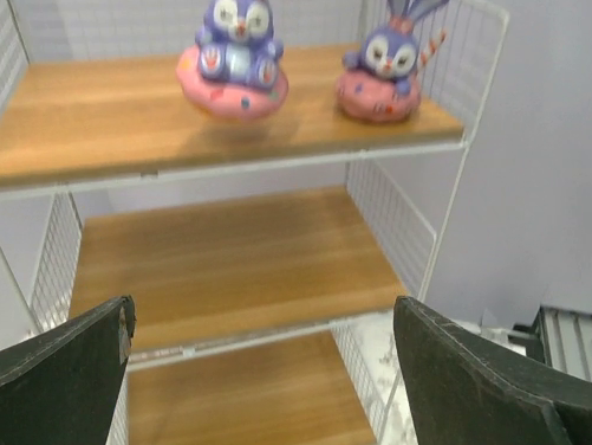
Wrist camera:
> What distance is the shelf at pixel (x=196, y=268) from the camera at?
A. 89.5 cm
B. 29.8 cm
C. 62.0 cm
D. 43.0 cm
D. 43.0 cm
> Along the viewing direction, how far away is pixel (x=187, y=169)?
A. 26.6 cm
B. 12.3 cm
A. 26.6 cm
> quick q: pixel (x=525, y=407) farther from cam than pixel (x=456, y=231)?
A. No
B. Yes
A. No
